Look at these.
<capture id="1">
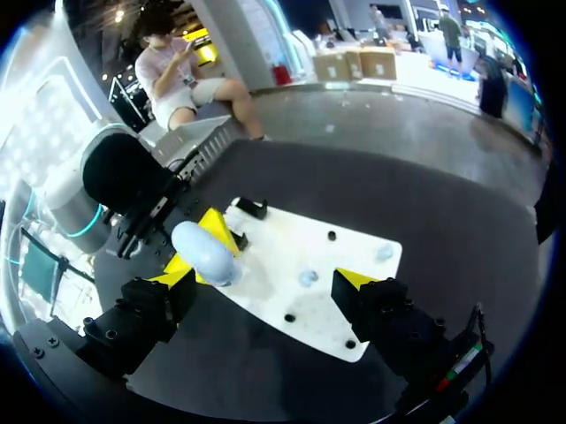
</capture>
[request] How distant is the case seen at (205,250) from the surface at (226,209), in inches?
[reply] 9.9 inches
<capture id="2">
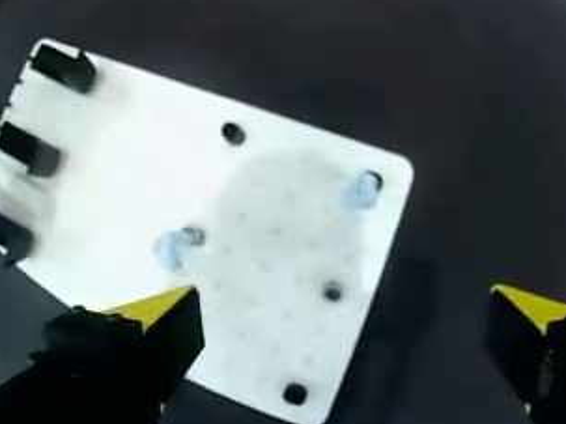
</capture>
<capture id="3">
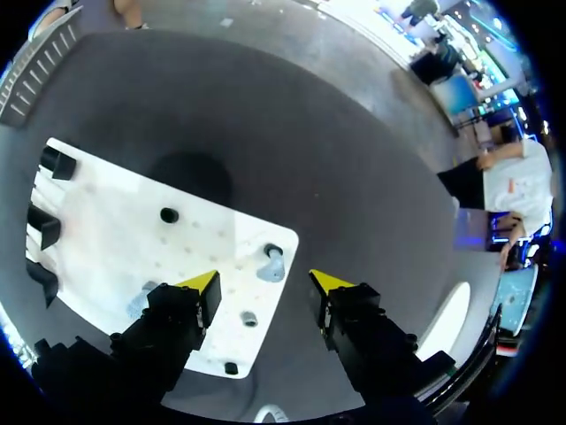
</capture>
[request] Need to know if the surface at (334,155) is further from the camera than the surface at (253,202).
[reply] Yes
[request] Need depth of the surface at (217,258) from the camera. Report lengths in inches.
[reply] 5.0 inches
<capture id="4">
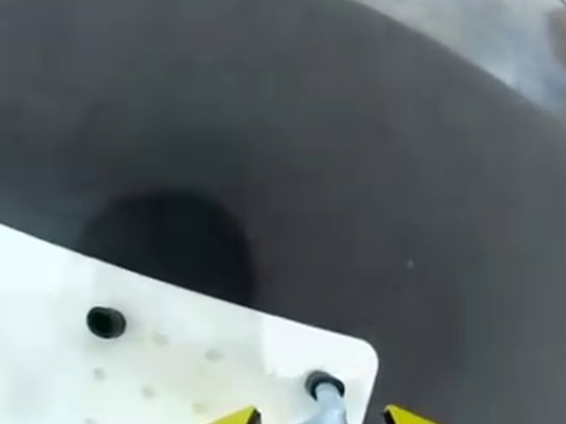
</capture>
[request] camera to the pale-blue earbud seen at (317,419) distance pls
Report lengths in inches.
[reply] 3.6 inches
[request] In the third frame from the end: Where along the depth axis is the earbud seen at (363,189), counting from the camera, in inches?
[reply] 7.4 inches
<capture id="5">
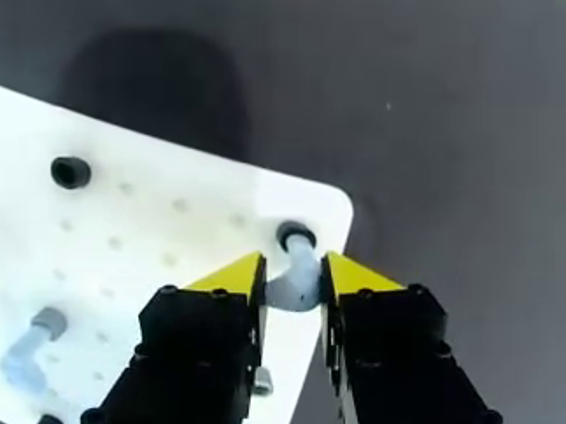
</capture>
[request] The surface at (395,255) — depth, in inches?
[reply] 5.6 inches
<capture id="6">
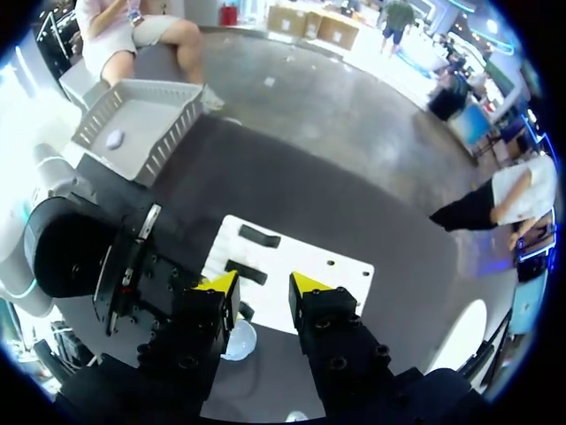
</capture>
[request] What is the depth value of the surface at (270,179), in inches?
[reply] 13.5 inches
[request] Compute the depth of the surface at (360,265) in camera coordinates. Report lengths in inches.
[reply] 12.0 inches
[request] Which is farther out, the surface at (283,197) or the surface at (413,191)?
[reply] The surface at (413,191)
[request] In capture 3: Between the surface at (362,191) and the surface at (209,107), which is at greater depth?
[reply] The surface at (362,191)
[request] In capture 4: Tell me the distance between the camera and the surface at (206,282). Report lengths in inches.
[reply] 5.1 inches
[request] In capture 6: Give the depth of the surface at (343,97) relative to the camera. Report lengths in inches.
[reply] 56.6 inches
